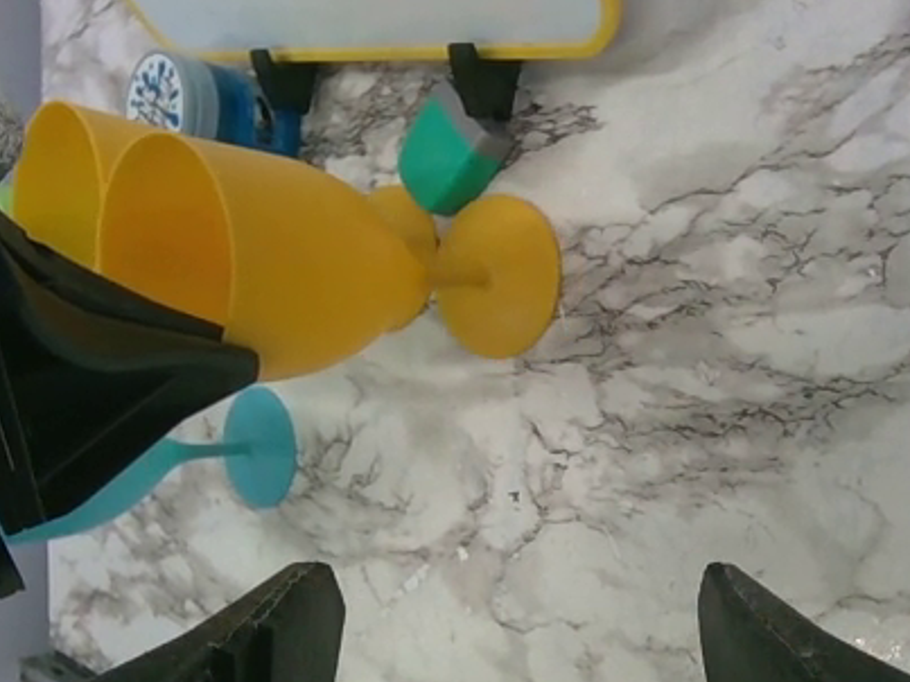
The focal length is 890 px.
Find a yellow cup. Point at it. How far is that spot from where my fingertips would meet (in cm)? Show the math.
Where the fingertips would meet: at (513, 585), depth: about 14.9 cm
Yellow cup: at (242, 238), depth: about 26.4 cm
Ahead = object depth - fingertip depth = 26.4 - 14.9 = 11.5 cm
Right of the fingertips: about -8.6 cm
Down from the fingertips: about -8.9 cm
Distance = sqrt(ahead^2 + right^2 + down^2) = sqrt(11.5^2 + (-8.6)^2 + (-8.9)^2) = 16.9 cm
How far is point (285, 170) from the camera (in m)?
0.288
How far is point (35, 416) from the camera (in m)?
0.223
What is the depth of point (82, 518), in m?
0.439
